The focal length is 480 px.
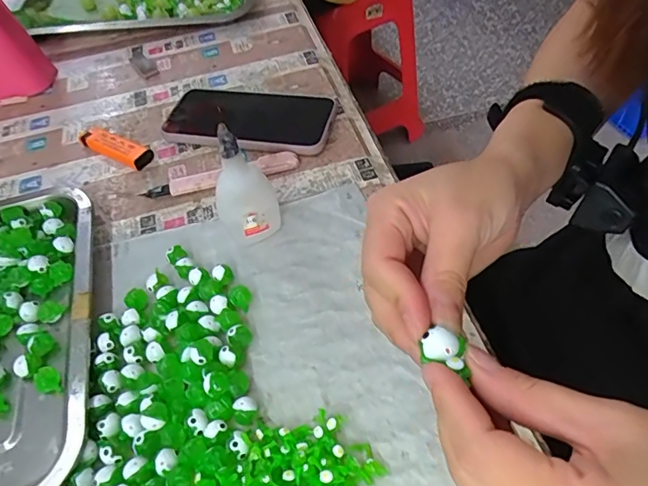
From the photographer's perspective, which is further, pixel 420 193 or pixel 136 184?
pixel 136 184

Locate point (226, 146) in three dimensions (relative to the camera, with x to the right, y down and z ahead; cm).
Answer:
(-6.4, -6.4, 32.0)

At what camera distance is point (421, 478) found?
0.262 meters

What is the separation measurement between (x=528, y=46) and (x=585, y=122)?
201.9cm

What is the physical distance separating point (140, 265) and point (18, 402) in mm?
122

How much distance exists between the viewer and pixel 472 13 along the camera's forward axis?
2.269 m

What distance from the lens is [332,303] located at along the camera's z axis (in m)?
0.339

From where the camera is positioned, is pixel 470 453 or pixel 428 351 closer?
pixel 470 453

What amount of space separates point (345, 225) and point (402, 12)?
118.0cm

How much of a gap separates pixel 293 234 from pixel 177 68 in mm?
299

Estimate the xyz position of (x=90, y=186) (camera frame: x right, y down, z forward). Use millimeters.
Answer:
(-216, -53, 448)

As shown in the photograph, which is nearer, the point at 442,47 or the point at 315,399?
the point at 315,399

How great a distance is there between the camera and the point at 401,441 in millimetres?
276

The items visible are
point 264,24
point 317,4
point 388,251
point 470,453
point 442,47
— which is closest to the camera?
point 470,453

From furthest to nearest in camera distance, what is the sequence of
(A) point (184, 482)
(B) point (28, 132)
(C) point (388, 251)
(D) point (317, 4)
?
(D) point (317, 4), (B) point (28, 132), (A) point (184, 482), (C) point (388, 251)

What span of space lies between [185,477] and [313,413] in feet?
0.258

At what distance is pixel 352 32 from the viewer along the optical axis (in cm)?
126.3

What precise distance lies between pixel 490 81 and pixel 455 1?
29.52 inches

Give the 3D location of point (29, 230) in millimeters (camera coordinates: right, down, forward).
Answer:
(-238, -10, 392)

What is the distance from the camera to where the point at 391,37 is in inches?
85.17

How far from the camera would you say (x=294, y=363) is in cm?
31.3

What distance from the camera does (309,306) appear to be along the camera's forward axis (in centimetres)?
34.1

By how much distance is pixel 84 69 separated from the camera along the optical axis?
58.1 cm
